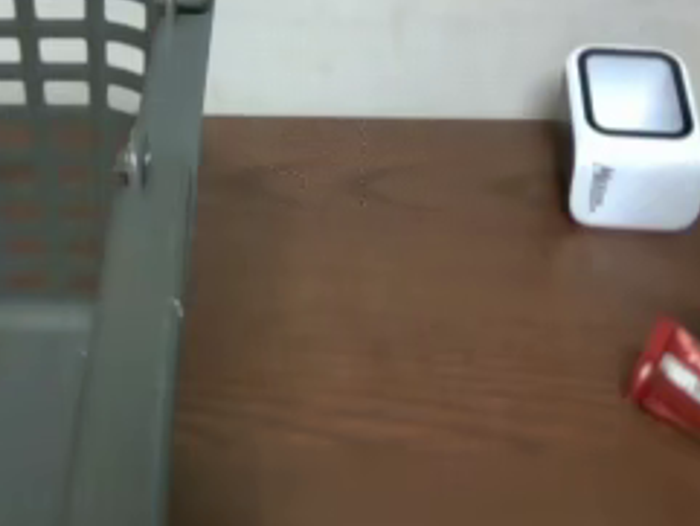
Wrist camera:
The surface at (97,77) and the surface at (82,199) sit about 0.079m from each other.
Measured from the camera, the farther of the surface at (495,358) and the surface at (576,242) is the surface at (576,242).
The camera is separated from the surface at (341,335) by 0.574m.
